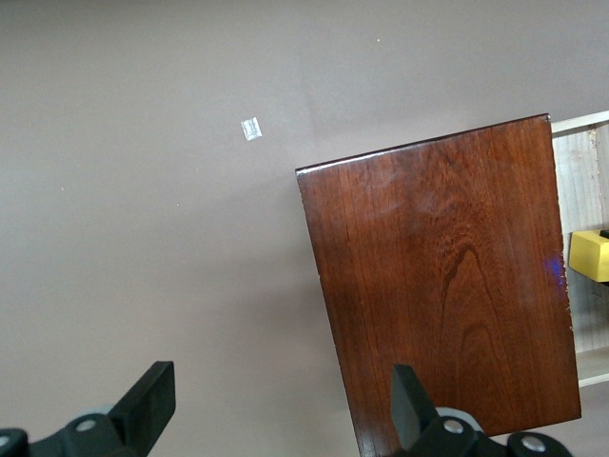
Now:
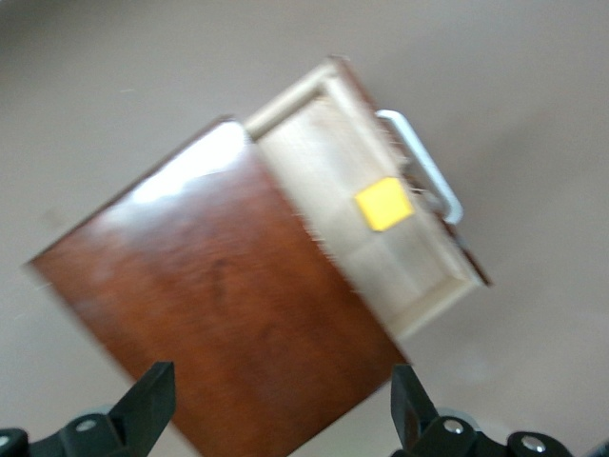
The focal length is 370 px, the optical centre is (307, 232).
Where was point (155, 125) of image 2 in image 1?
[388, 83]
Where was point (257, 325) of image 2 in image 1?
[470, 319]
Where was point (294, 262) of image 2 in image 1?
[533, 277]
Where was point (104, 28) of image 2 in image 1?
out of view
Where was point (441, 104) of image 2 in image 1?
out of view
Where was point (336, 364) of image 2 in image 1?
[516, 385]
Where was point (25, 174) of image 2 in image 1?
[248, 75]
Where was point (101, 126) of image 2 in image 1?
[339, 61]
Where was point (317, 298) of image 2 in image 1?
[534, 319]
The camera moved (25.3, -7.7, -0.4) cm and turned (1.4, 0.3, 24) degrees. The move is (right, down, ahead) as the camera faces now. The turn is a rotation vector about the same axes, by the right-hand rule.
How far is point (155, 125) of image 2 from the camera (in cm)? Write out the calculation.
In image 1: (388, 83)
Lens distortion: small
With the camera's turn undone = (388, 83) rotated by (-1.4, -0.3, -24) degrees = (320, 74)
Disparity in x = 320 − 155 = 165 px
Pixels from centre = 320 − 307 = 13 px
Depth = (focal length × move right − pixels from centre × move ahead) ÷ disparity = (370 × 25.3 − 13 × (-0.4)) ÷ 165 = (9361 − (-5.2)) ÷ 165 = 9366.2 ÷ 165 = 56.8 cm
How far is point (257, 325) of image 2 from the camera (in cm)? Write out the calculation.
In image 1: (470, 319)
Lens distortion: small
With the camera's turn undone = (470, 319) rotated by (-1.4, -0.3, -24) degrees = (491, 254)
Disparity in x = 491 − 257 = 234 px
Pixels from centre = 491 − 307 = 184 px
Depth = (focal length × move right − pixels from centre × move ahead) ÷ disparity = (370 × 25.3 − 184 × (-0.4)) ÷ 234 = (9361 − (-73.6)) ÷ 234 = 9434.6 ÷ 234 = 40.3 cm
